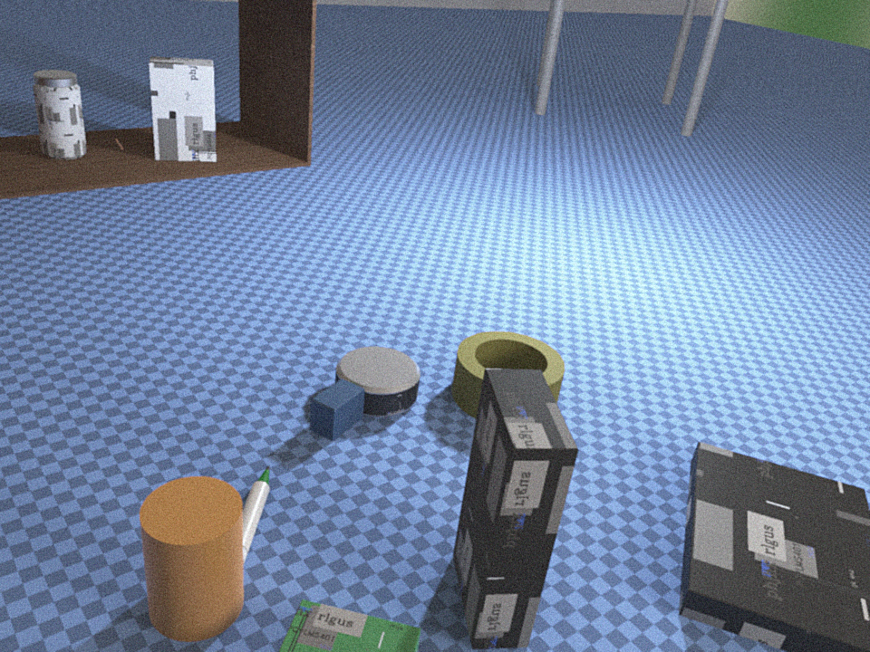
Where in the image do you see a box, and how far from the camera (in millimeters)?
(511, 505), 462 millimeters

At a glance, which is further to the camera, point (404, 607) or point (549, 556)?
point (404, 607)

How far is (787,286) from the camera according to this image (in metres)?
1.156

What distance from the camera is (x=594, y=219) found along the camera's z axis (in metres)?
1.321

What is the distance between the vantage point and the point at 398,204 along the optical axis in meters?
1.277

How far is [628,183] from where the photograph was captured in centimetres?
153.1

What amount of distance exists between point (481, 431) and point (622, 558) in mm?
196

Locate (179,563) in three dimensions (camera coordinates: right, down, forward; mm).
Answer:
(-158, 147, 471)

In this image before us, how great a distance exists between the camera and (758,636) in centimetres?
55.6

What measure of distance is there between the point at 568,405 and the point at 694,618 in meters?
0.277

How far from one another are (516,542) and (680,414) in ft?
1.308

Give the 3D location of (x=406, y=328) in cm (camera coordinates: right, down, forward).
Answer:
(-3.4, 0.3, 91.0)

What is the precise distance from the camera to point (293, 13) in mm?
1319

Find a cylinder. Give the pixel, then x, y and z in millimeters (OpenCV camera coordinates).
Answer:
(193,557), at (-149, 143, 470)

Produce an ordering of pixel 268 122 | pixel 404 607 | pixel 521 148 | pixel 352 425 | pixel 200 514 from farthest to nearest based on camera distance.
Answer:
pixel 521 148 → pixel 268 122 → pixel 352 425 → pixel 404 607 → pixel 200 514

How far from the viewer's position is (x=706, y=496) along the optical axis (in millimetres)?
655

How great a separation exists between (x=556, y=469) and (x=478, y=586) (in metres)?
0.116

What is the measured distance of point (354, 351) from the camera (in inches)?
30.82
